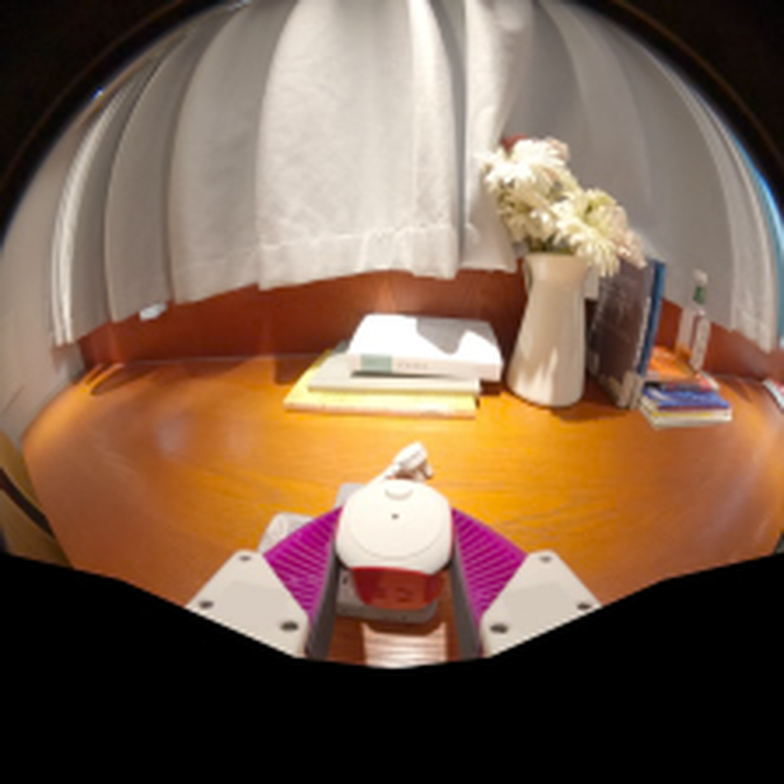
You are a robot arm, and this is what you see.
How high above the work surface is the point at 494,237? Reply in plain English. It's 233mm up.
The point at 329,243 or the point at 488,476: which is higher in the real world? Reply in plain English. It's the point at 329,243.
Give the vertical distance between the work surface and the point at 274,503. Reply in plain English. Its height is 0mm.
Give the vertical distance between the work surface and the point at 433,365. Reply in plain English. It's 53mm up.
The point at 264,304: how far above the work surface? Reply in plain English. It's 119mm up.
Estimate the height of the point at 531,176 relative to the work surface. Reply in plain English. It's 313mm up.
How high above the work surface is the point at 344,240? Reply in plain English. It's 232mm up.
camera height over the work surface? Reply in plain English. The camera is at 237mm.
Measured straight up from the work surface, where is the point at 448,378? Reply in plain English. It's 35mm up.
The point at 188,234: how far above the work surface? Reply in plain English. It's 306mm up.
